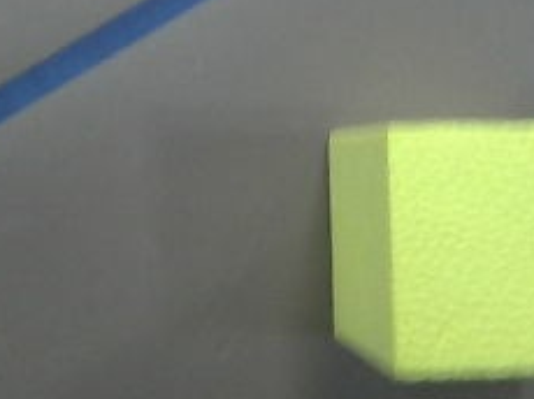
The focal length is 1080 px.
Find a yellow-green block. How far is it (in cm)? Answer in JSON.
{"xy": [477, 233], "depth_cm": 26.4}
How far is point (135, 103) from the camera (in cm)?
32.4
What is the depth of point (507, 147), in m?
0.266
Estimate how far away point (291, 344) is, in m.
0.322
